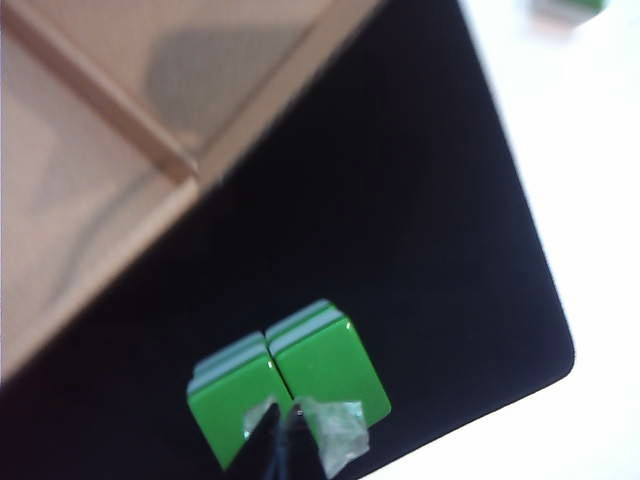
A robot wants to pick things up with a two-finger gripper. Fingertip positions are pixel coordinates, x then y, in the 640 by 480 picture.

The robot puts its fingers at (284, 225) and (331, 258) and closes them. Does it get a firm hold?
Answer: No

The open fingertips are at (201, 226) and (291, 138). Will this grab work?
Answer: No

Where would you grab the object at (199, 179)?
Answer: [[159, 178], [216, 227]]

